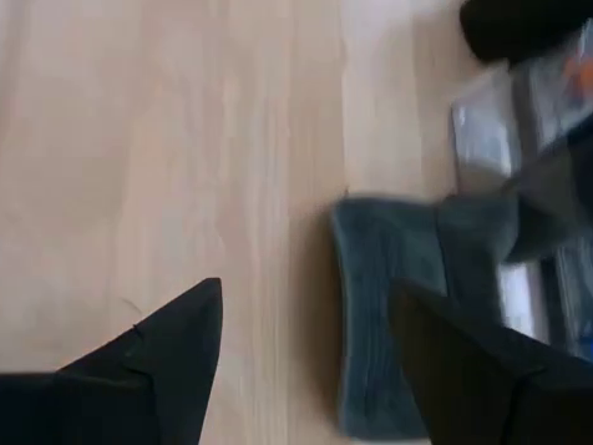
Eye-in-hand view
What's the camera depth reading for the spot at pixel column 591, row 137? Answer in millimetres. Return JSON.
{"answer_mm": 292}
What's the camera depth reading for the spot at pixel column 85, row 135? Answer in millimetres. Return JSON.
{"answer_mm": 164}
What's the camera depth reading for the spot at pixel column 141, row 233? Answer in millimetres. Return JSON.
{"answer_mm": 172}
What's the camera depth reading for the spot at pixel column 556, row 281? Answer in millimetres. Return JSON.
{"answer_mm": 444}
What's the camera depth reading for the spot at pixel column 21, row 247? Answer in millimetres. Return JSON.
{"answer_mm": 140}
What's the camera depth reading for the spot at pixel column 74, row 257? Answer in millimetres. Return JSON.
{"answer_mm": 151}
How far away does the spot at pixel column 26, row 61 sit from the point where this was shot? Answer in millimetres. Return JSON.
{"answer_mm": 154}
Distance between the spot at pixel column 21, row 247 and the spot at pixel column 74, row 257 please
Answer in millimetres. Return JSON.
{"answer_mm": 19}
